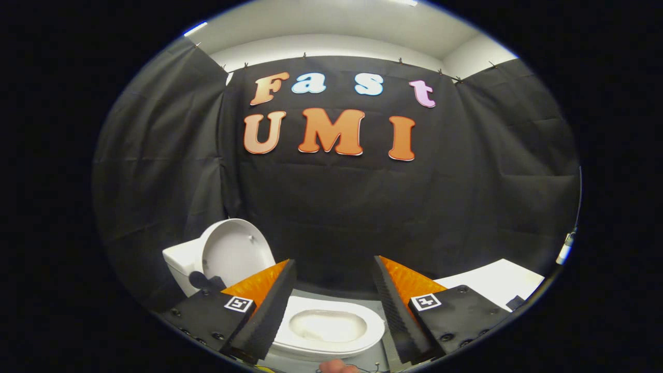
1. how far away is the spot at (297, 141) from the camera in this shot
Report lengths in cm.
Looks like 115.1 centimeters.
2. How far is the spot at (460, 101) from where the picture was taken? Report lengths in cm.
Approximately 99.3 centimeters.
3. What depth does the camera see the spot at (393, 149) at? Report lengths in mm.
I'd estimate 1086 millimeters.
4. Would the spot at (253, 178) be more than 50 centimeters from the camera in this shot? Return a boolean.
true
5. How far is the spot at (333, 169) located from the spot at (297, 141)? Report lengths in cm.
My estimate is 36.6 centimeters.
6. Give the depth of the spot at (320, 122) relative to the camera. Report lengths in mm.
1121 millimeters.
